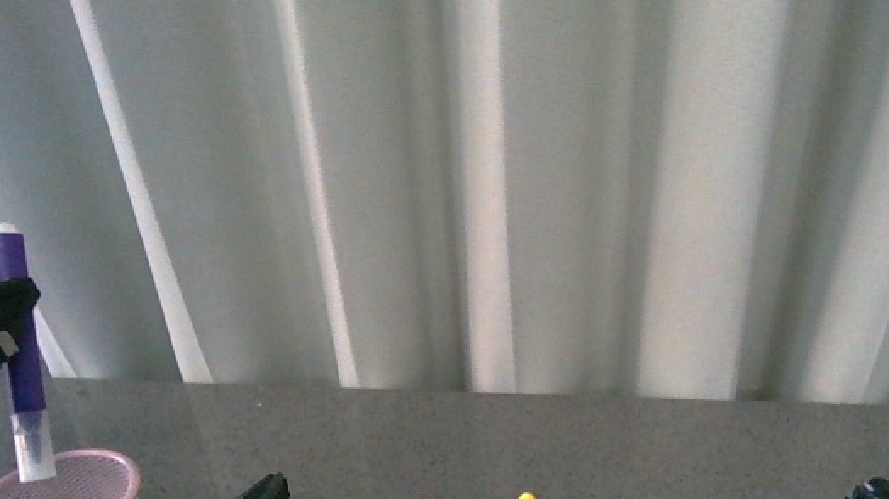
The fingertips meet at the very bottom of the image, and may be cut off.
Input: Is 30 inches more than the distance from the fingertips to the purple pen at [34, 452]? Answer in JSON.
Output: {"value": true}
